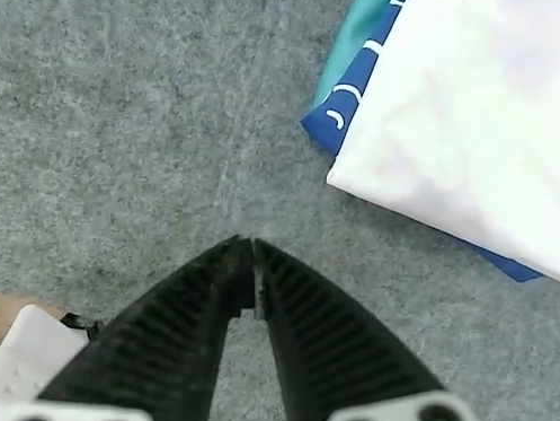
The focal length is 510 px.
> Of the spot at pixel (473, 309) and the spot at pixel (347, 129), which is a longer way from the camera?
The spot at pixel (473, 309) is the more distant one.
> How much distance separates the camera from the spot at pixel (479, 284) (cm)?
It's about 32.0 centimeters away.
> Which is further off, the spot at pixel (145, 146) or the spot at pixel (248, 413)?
Looks like the spot at pixel (248, 413).
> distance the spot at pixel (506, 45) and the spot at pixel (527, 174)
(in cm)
Somewhere around 6.1 centimeters.
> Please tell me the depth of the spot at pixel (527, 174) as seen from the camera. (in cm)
The spot at pixel (527, 174) sits about 24.2 centimeters away.
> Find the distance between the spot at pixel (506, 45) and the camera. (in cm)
Somewhere near 23.3 centimeters.
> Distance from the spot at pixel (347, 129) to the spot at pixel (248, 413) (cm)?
About 17.5 centimeters apart.
